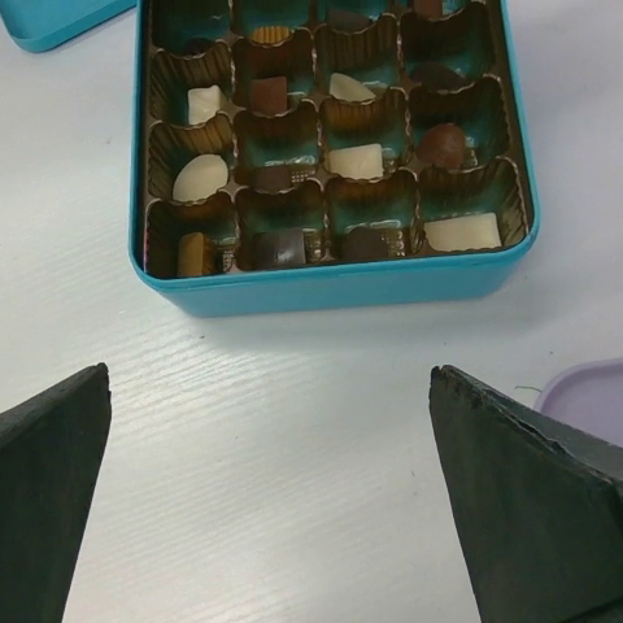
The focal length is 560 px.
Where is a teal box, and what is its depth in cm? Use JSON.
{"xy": [221, 44], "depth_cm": 30.6}
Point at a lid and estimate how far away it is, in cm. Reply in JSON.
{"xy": [34, 26], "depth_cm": 39.9}
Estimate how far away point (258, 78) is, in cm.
32.0
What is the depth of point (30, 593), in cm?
10.0
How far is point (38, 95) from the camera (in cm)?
38.0
